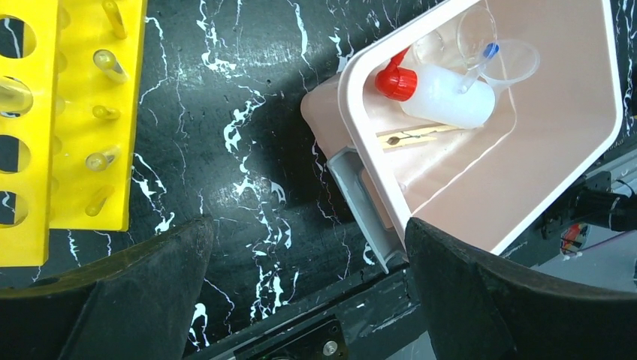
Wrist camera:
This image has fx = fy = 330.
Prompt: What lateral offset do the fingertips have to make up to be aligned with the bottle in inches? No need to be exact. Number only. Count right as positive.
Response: 5

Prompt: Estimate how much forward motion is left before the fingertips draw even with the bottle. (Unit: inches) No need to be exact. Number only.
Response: 8

